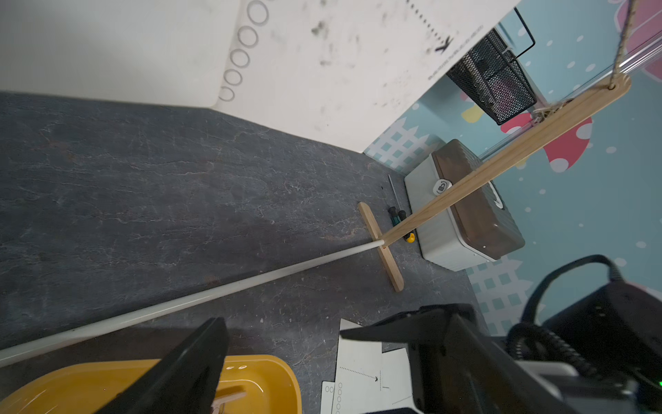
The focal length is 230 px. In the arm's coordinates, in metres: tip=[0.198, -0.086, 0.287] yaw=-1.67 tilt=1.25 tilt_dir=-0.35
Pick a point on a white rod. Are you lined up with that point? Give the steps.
White rod: at (176, 305)
Going straight down, the gripper lands at: (192, 381)
Offset right in the picture ≈ -0.045 m
Offset up in the picture ≈ 0.069 m
Picture right, in the arm's axes = (cos(yaw), sin(yaw)) = (cos(-1.67), sin(-1.67)) = (-0.099, -0.995)
Picture up, in the arm's axes = (-sin(yaw), cos(yaw)) = (0.995, -0.099)
Move = offset right × picture right + offset up × picture up = -0.045 × (-0.099, -0.995) + 0.069 × (0.995, -0.099) = (0.073, 0.038) m
Target = tip + move = (0.198, -0.086) + (0.073, 0.038) = (0.271, -0.048) m
Distance to move = √(0.073² + 0.038²) = 0.082 m
Lined up (within 0.02 m)? 0.082 ≥ 0.02, so no
